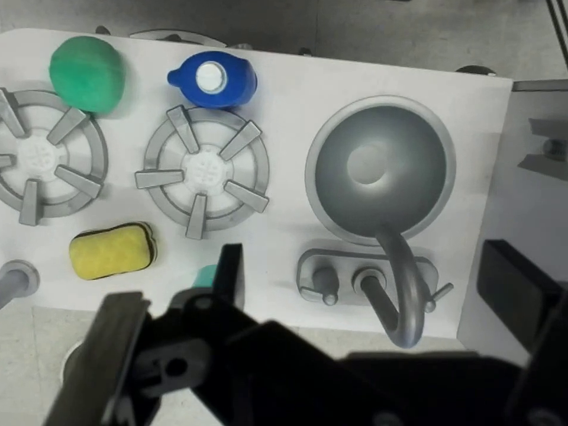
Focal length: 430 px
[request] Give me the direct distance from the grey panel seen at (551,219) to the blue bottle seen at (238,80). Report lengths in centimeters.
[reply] 29.8 centimeters
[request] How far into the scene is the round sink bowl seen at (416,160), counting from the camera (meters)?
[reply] 0.468 meters
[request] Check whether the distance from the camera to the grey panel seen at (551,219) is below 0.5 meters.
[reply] Yes
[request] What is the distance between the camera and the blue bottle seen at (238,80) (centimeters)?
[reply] 39.1 centimeters
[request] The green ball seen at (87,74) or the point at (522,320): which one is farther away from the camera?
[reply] The green ball seen at (87,74)
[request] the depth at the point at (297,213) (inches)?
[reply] 18.9 inches
